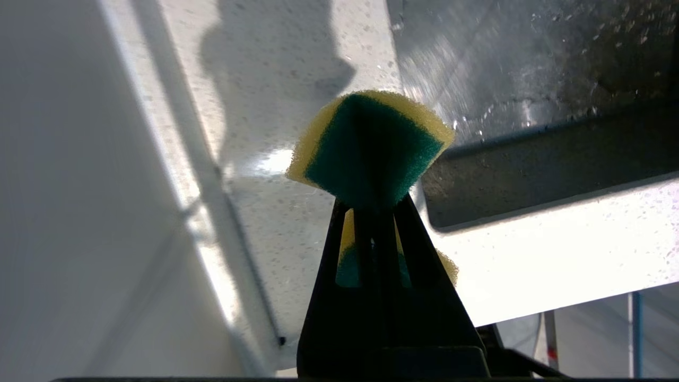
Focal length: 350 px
pixel column 610, row 77 distance to camera ... 446 millimetres
pixel column 216, row 355 distance to camera ... 243 millimetres
pixel column 486, row 33 distance to camera ... 448 millimetres
pixel column 502, row 178 distance to camera ... 344 millimetres
pixel column 60, row 285 distance to camera ... 145 millimetres
pixel column 254, row 356 distance to camera ... 277 millimetres
pixel column 136, row 251 camera depth ... 195 millimetres
